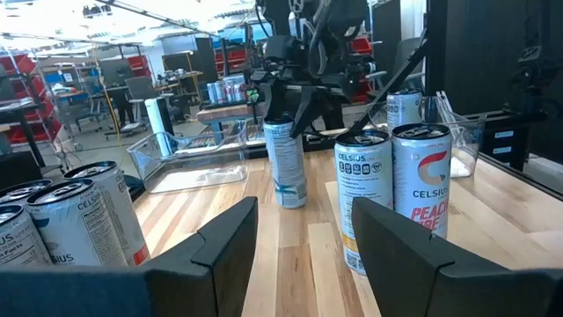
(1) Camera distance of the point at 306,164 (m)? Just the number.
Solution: 0.690
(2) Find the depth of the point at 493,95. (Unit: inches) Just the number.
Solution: 30.7
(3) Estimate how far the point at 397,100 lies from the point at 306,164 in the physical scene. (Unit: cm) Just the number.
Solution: 27.4
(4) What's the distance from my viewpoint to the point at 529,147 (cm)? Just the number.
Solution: 74.2
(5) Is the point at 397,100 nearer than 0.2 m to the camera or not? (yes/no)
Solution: No.
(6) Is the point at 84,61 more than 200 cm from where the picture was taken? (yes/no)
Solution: Yes.
